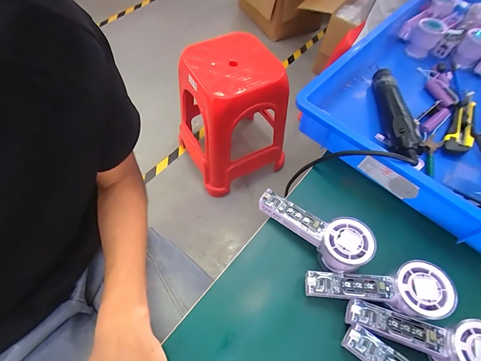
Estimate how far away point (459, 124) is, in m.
0.427
